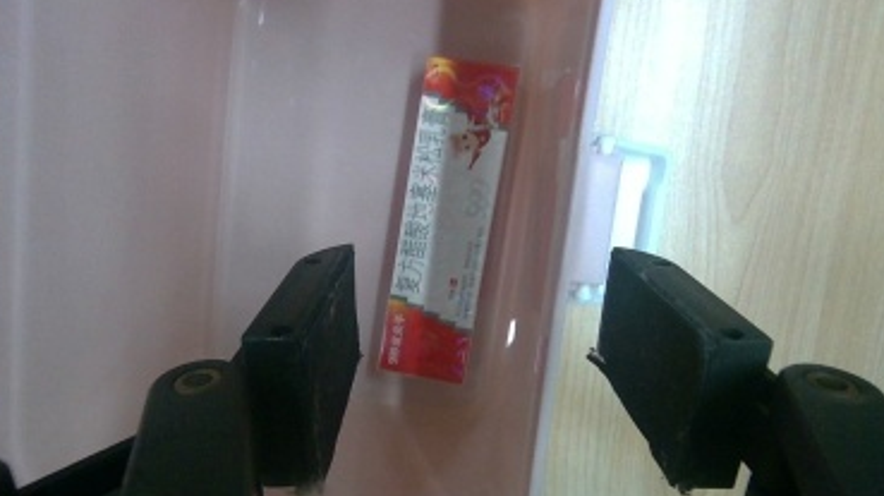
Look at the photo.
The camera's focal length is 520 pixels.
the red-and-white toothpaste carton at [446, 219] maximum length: 5.4 in
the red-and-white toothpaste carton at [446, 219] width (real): 1.5 in
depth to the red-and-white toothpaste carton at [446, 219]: 9.0 in
